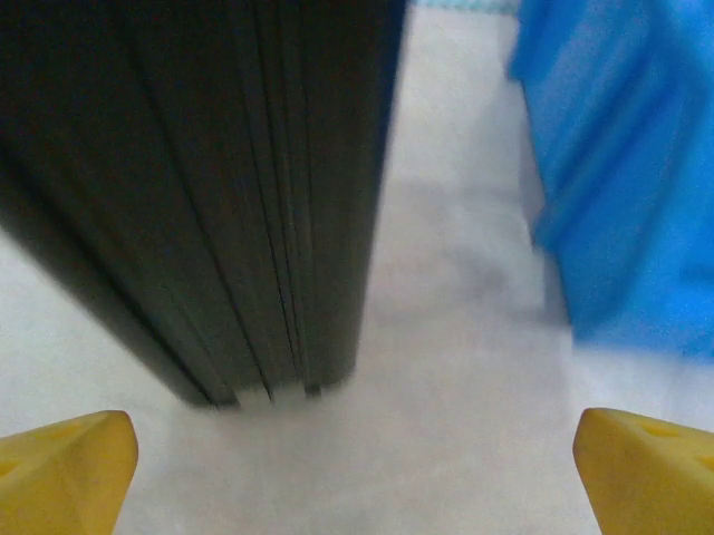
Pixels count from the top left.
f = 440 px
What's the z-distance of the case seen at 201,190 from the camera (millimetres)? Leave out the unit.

80

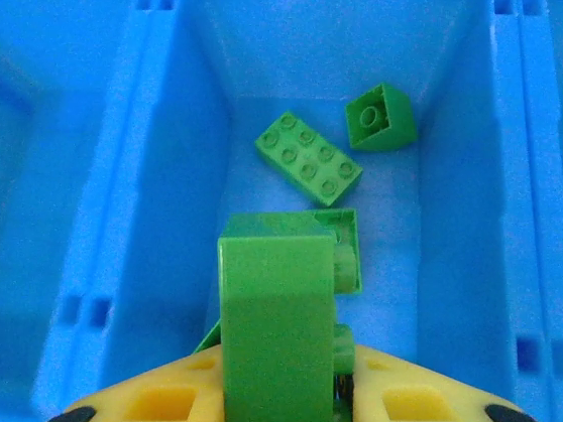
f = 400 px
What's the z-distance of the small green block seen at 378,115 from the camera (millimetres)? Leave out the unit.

245

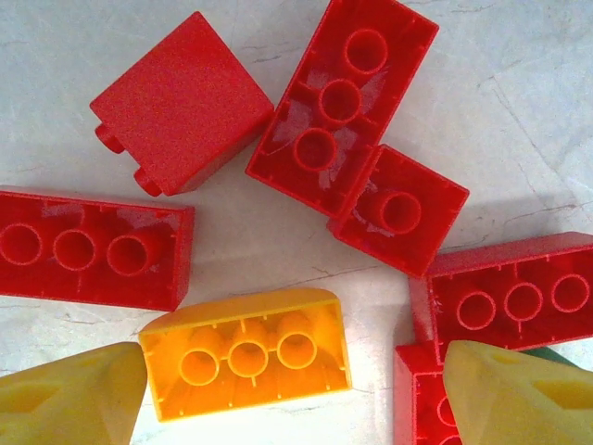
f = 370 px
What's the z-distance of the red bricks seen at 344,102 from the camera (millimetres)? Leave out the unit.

111

